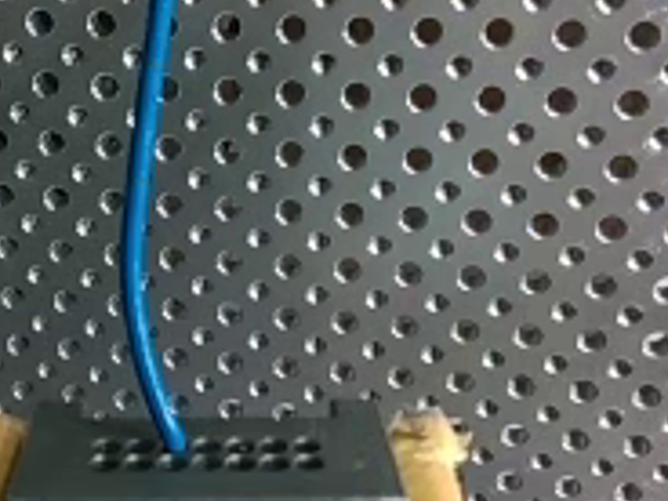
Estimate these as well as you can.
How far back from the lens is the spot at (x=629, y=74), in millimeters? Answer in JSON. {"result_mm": 330}
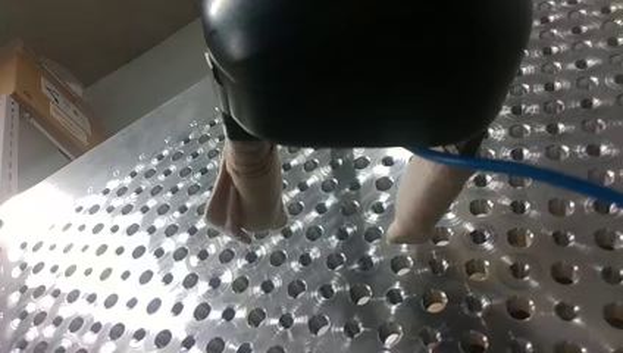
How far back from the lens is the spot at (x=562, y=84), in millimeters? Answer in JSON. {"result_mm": 208}
